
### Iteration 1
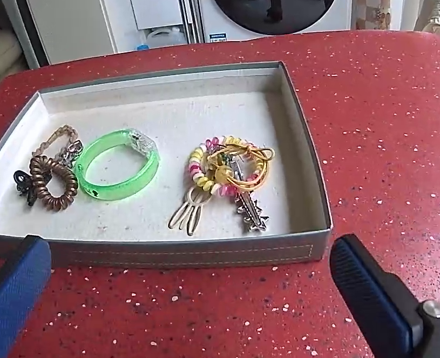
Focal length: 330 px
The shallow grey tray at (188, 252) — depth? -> Approximately 200 mm.
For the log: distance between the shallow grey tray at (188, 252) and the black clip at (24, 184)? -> Approximately 169 mm.

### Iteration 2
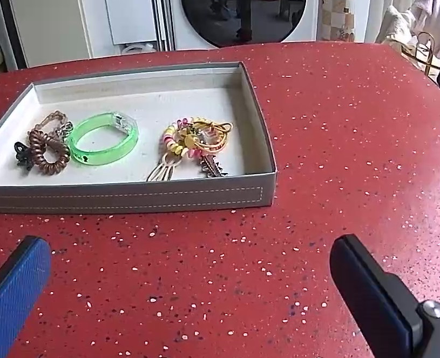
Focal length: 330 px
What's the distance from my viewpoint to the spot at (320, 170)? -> Approximately 304 mm.
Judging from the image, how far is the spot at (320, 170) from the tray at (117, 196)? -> Approximately 183 mm.
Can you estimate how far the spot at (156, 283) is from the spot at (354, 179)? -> Approximately 197 mm.
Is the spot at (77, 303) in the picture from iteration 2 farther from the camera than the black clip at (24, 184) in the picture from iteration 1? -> No.
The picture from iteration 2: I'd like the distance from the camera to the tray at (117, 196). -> Approximately 253 mm.
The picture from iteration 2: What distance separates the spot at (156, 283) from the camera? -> Approximately 222 mm.
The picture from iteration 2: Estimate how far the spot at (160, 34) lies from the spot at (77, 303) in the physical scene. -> Approximately 1076 mm.
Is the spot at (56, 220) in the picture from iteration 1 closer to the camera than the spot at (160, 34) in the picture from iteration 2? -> Yes.
